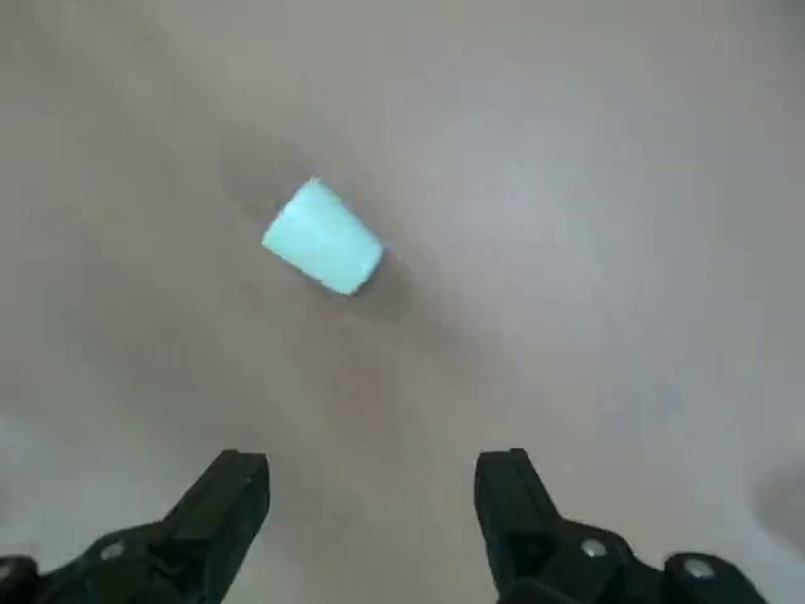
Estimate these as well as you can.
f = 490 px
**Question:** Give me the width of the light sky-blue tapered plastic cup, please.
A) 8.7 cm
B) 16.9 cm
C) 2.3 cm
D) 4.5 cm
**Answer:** A

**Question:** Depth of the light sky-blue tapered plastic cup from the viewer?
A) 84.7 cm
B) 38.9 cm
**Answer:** B

